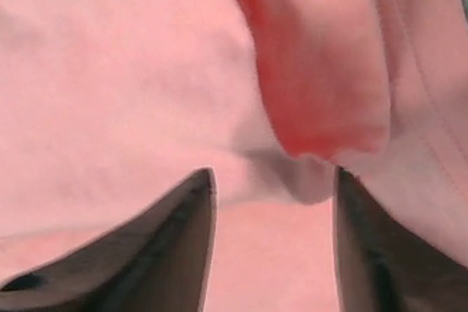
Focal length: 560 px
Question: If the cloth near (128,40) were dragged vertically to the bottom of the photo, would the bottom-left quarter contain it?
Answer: yes

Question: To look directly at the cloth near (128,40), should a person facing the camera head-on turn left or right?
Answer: right

